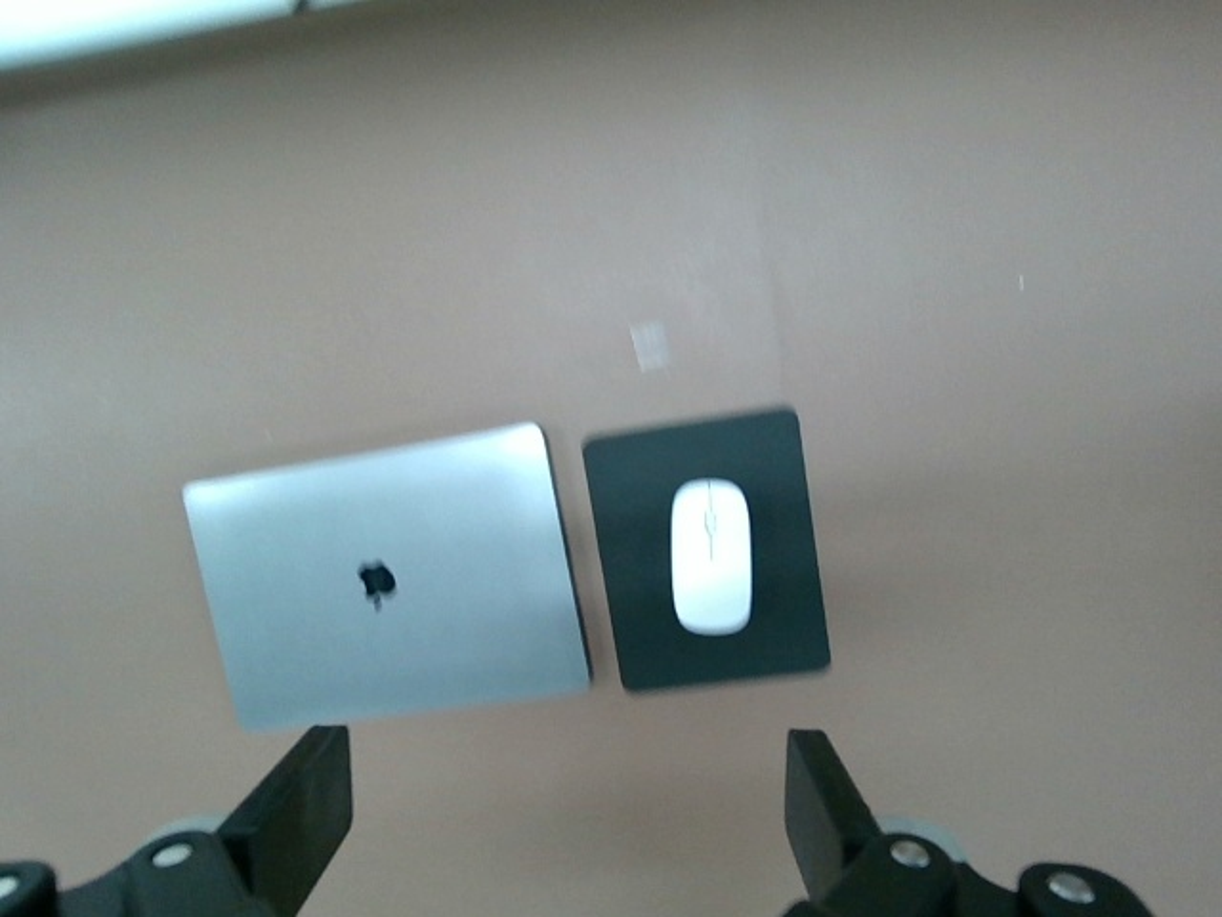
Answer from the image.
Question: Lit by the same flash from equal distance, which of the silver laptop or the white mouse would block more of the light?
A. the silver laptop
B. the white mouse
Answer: A.

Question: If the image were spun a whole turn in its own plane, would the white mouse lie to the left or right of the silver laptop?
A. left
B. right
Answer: B.

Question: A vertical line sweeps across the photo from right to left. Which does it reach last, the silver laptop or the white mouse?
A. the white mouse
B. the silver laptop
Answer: B.

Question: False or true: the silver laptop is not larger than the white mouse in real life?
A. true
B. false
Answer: B.

